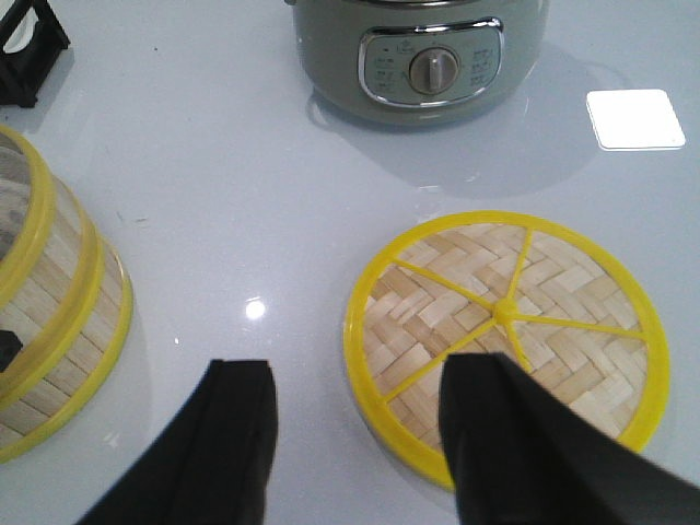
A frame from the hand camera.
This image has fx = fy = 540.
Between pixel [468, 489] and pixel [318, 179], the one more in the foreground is pixel [468, 489].
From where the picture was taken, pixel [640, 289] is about 39.2 cm away.
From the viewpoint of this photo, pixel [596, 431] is 7.8 cm away.
